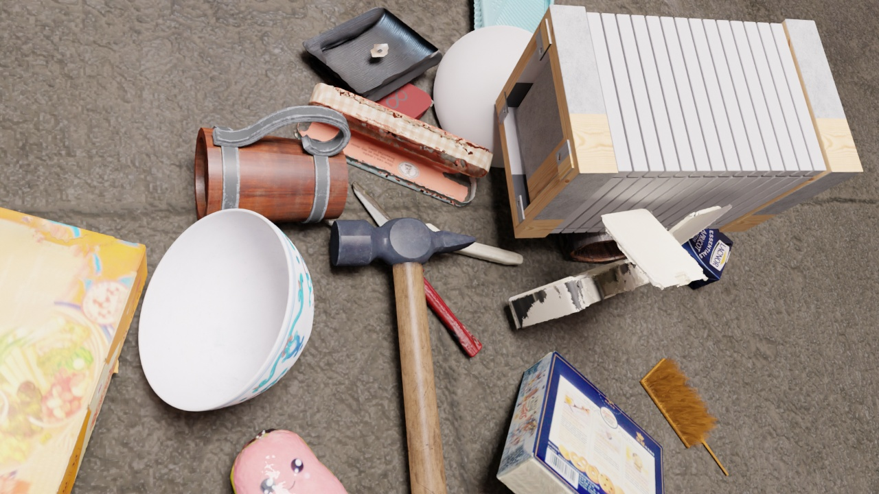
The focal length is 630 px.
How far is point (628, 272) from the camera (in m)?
0.53
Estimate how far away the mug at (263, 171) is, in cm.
51.2
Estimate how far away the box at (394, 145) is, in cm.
60.0
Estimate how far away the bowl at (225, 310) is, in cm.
47.0
